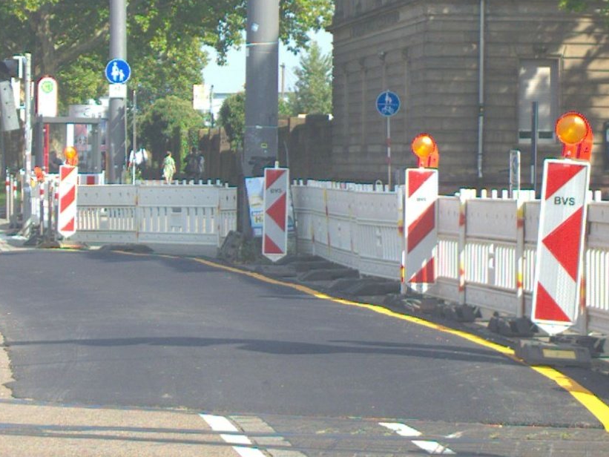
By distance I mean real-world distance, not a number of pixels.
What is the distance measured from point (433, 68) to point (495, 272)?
1760 inches

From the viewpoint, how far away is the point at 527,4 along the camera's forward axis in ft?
207

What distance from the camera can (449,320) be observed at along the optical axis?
63.7ft

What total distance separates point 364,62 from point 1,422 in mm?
63843

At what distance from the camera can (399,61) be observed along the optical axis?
6318 centimetres

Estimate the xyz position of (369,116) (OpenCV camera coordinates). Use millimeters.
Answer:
(1948, -3333, 76680)

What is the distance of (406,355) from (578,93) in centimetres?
4768

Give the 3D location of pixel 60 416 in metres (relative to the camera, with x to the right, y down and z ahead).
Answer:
(-1.30, 1.00, 13.54)

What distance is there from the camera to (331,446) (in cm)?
1250

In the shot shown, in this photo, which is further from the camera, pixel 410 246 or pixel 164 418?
pixel 410 246

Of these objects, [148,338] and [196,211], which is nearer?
[148,338]

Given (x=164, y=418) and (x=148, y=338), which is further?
(x=148, y=338)

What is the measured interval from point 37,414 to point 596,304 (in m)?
4.43

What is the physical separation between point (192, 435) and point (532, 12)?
51137mm

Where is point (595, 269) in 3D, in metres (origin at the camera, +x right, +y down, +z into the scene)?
(1.86, 0.26, 16.44)

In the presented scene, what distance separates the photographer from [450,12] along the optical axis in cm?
6300

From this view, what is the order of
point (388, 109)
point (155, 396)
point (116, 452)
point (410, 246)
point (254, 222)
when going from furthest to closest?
point (388, 109), point (254, 222), point (410, 246), point (155, 396), point (116, 452)

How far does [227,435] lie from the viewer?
12812 mm

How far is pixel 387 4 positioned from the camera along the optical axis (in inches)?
2804

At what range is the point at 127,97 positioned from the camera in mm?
60989

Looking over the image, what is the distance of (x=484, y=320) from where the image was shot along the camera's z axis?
19.3m

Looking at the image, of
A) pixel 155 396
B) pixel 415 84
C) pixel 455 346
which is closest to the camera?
pixel 155 396

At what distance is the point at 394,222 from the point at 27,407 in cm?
1389
